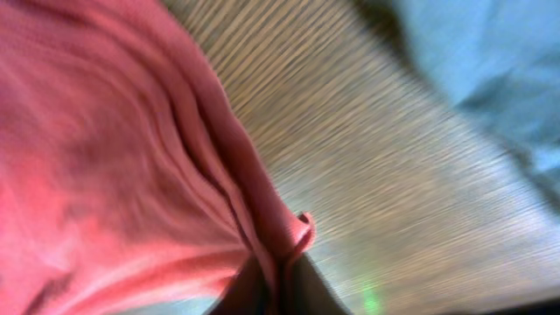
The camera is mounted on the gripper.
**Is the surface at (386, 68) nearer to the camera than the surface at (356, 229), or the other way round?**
the surface at (386, 68)

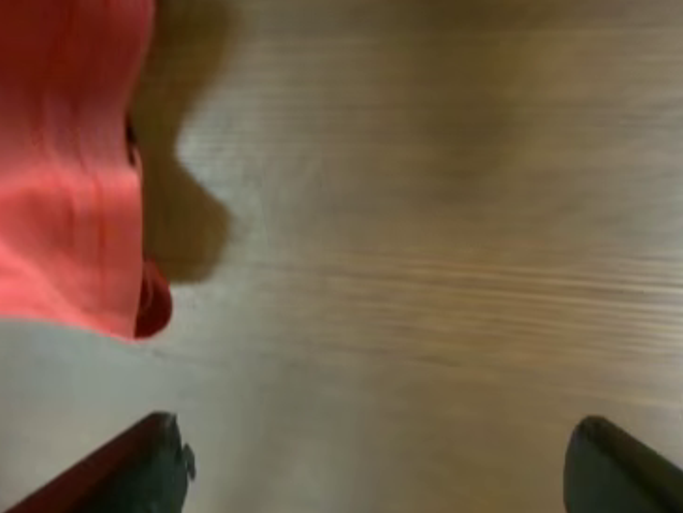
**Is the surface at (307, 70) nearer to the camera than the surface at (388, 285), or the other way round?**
the surface at (307, 70)

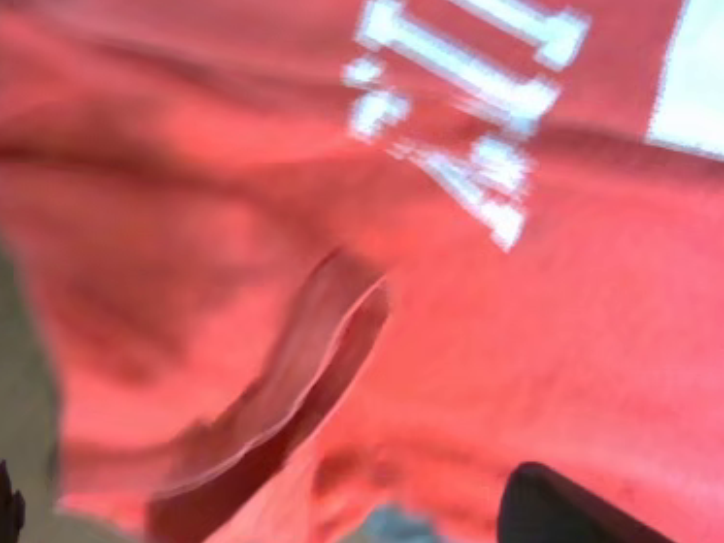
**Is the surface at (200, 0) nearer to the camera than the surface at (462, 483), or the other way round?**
the surface at (200, 0)

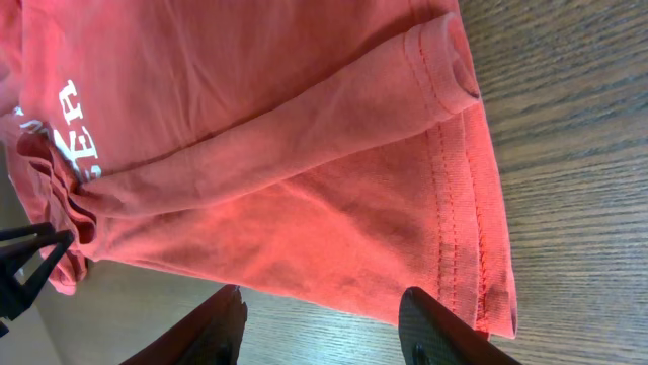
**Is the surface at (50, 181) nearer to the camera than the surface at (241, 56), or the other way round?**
the surface at (241, 56)

